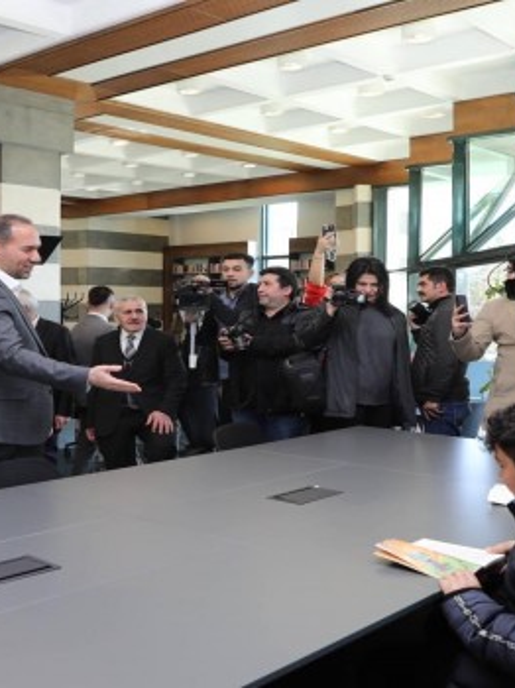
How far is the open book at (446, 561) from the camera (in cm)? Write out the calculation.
Edges: (375, 545), (487, 566)
Physical span ≈ 27.6 cm
Span in pixels = sqrt((487 - 375)^2 + (566 - 545)^2) = 114 px
Focal length ≈ 810 px
Distance = focal length * physical span / span in pixels = 810 * 27.6 / 114 = 196.1 cm
